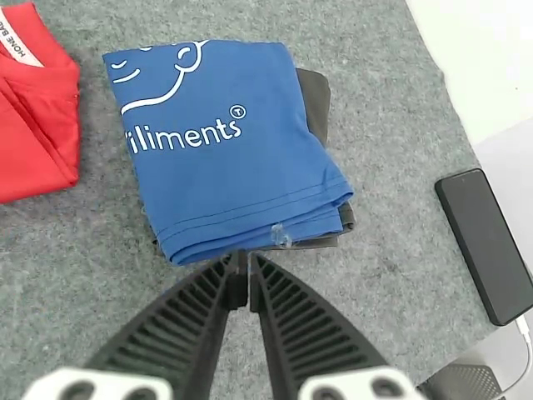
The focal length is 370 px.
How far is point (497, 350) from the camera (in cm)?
79.2
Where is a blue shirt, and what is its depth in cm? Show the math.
Position in the image: (224, 142)
Edges: (205, 40), (261, 247)
Span in pixels = √((261 − 205)² + (247 − 40)²) = 214 px
Real span ≈ 16.9 cm
Distance from the camera = focal length × real span ÷ span in pixels = 370 × 16.9 ÷ 214 = 29.2 cm
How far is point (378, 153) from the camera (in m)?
0.40
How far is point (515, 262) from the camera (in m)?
0.42
